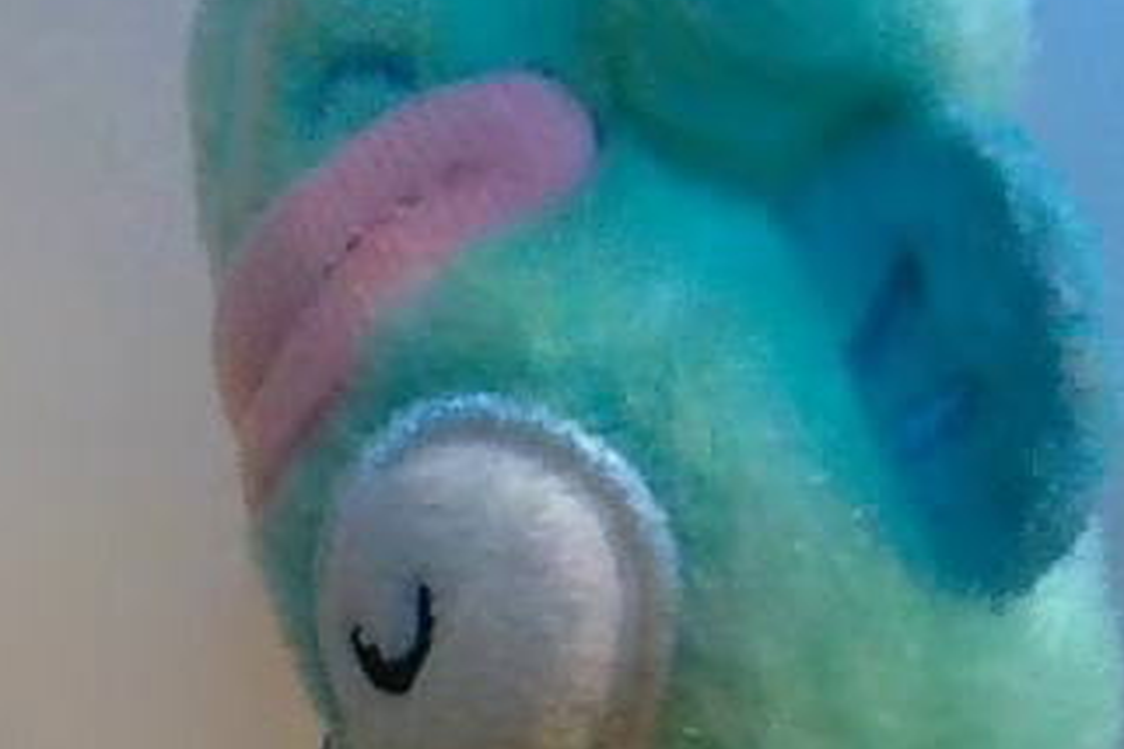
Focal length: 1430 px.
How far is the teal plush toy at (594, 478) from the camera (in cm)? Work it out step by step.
Physical size ≈ 3.9 cm
Edge pixels: (251, 518), (1110, 420)
Apparent size = sqrt((1110 - 251)^2 + (518 - 420)^2) = 865 px
Distance = focal length * physical size / apparent size = 1430 * 3.9 / 865 = 6.4 cm
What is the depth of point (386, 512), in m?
0.062
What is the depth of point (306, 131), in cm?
7.3
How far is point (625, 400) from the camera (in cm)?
6.0
